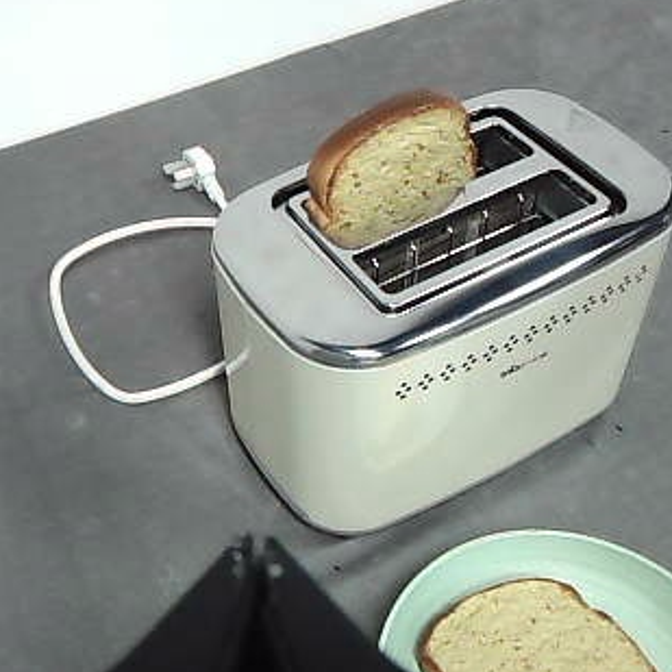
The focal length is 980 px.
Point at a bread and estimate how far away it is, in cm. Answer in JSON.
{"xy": [401, 162], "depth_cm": 53.7}
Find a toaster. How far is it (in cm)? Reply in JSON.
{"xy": [401, 368], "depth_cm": 48.5}
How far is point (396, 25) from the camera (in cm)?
99.4
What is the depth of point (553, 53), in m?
0.941
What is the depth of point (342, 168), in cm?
52.2
